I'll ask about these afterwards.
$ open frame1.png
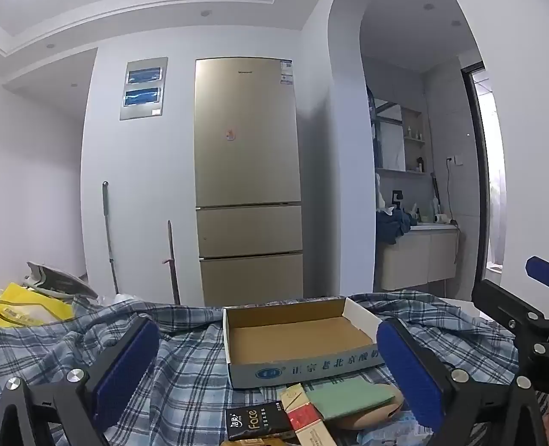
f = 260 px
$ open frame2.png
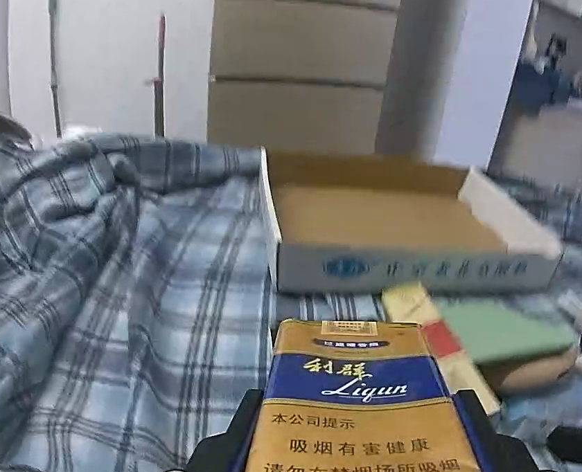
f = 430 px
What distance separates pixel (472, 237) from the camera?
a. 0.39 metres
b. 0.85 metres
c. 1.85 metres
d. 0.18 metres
a

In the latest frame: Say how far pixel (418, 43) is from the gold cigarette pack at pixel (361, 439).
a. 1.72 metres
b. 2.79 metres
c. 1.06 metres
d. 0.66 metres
a

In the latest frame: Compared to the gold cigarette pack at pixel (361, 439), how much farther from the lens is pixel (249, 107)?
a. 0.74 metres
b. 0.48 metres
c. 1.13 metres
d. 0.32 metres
c

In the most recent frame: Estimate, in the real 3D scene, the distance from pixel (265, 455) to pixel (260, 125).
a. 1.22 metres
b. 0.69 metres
a

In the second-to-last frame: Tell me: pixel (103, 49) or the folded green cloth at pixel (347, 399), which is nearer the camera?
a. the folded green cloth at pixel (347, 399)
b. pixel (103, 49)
a

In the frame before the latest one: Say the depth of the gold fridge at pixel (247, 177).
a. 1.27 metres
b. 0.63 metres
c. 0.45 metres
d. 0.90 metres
a

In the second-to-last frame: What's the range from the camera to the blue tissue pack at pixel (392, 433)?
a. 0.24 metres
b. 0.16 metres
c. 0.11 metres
b

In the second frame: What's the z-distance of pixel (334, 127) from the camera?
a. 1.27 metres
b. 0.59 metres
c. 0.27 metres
a

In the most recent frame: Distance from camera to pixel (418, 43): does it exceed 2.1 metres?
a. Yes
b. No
b

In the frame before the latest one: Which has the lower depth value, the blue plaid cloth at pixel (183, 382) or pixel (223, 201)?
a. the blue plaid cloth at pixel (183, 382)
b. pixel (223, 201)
a

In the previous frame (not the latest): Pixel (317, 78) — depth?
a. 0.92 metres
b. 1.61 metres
b

